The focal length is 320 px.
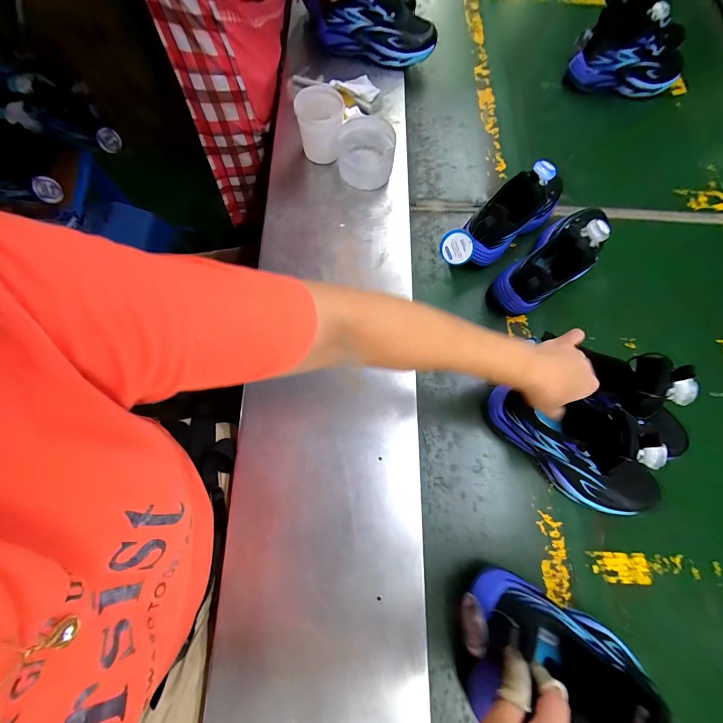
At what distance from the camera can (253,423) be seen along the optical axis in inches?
16.63

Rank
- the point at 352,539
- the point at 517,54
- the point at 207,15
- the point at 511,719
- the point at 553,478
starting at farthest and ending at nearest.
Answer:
the point at 517,54, the point at 207,15, the point at 553,478, the point at 352,539, the point at 511,719

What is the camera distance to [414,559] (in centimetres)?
37.6

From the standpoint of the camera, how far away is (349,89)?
0.600m

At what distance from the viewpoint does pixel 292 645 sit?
36.5cm

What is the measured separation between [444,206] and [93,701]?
677 mm

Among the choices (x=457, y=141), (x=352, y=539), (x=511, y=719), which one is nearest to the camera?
(x=511, y=719)

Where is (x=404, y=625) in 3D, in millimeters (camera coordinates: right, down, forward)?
(49, 301, 364)

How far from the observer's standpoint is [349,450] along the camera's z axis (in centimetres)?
42.2

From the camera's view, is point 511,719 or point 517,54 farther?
point 517,54

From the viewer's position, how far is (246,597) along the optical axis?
15.03 inches

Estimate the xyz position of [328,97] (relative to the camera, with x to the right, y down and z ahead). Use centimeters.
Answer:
(-5.2, -41.8, 50.4)

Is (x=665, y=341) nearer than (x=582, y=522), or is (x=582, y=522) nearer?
(x=582, y=522)

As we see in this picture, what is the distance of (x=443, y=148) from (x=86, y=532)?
0.740 metres

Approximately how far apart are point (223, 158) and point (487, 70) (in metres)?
0.586

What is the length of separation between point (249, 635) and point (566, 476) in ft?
1.405

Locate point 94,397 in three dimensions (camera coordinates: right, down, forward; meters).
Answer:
(-0.117, 0.016, 0.139)

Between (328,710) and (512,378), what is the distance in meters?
0.402

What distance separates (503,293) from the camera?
0.495 m

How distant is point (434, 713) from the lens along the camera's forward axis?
355mm

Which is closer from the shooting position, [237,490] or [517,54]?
[237,490]

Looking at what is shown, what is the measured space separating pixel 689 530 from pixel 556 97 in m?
0.815

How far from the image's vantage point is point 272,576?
15.23 inches
